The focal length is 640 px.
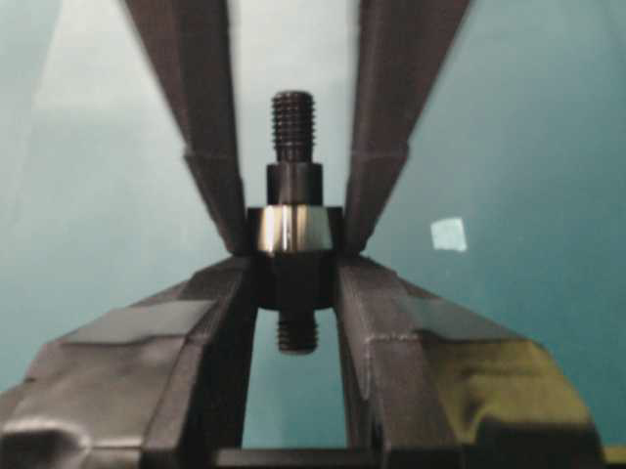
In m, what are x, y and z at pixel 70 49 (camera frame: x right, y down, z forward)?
(-0.115, -0.094, 0.308)

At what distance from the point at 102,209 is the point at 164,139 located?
0.041 m

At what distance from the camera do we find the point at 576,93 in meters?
0.256

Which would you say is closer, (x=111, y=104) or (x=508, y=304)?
(x=508, y=304)

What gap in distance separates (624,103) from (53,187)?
0.237m

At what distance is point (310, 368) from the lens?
22.3 centimetres

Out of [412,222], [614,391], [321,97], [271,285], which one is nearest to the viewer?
[271,285]

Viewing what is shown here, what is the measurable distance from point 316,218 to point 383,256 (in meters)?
0.098

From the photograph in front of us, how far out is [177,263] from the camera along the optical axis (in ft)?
0.811

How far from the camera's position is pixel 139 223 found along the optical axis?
0.258m

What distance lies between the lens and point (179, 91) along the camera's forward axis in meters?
0.104

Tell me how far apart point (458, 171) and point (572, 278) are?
58mm

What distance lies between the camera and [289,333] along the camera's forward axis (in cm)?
14.8

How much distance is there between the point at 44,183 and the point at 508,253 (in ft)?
0.634

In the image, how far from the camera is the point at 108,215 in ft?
0.858

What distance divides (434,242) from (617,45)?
0.119m

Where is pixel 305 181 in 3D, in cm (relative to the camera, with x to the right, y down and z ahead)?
(-0.1, -1.4, 14.6)

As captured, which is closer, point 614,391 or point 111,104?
point 614,391

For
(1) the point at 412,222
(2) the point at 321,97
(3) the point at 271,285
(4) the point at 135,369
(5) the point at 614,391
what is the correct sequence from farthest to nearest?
(2) the point at 321,97, (1) the point at 412,222, (5) the point at 614,391, (3) the point at 271,285, (4) the point at 135,369

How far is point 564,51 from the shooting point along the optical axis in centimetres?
26.5

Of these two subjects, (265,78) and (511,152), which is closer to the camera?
(511,152)

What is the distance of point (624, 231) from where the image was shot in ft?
0.750

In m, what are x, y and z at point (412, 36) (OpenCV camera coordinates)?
(0.015, -0.029, 0.090)
